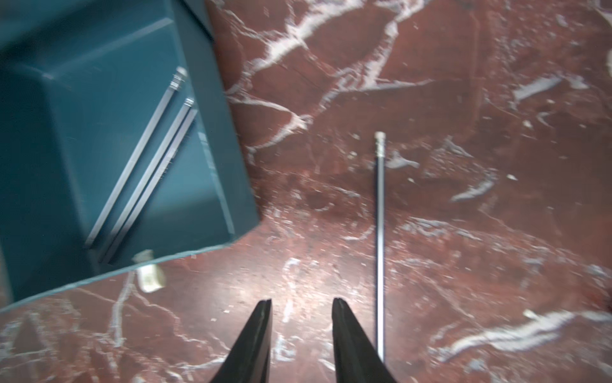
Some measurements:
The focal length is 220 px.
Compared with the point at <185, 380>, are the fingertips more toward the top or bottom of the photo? top
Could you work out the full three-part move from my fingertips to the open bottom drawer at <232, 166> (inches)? 2.1 left, then 1.1 up, then 3.5 forward
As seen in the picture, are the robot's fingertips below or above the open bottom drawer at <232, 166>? below
